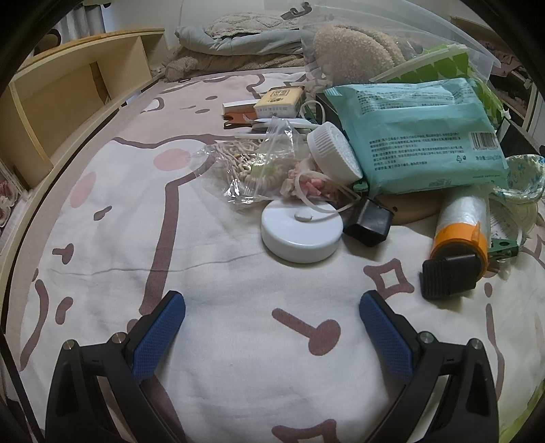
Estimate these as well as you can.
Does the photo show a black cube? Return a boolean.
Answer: true
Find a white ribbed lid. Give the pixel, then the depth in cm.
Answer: column 336, row 157, 12.4 cm
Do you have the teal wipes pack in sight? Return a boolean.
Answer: true
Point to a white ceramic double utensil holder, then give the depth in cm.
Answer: not in this picture
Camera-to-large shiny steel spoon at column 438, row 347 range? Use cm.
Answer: large shiny steel spoon not found
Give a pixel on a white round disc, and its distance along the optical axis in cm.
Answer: column 302, row 230, 12.0 cm
